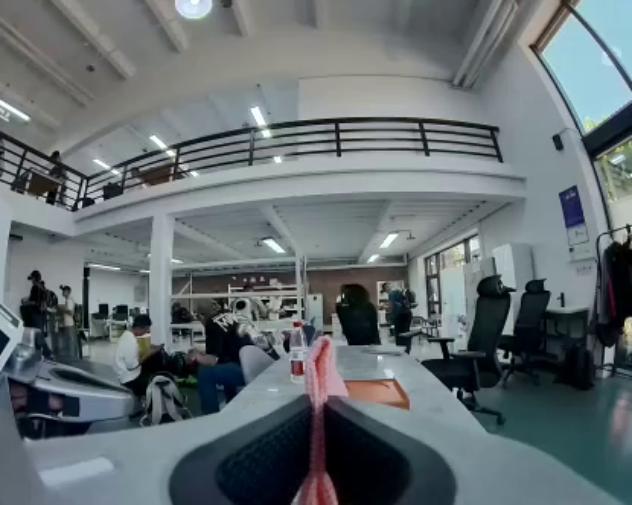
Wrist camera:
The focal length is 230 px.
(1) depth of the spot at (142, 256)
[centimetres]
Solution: 444.4 centimetres
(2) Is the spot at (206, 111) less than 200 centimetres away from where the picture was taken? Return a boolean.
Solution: false
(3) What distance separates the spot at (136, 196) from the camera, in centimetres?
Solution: 313.8 centimetres
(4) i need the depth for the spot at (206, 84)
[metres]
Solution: 3.104 metres
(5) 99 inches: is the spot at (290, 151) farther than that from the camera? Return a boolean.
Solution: true
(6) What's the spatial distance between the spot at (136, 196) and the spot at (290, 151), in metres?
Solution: 2.507 metres
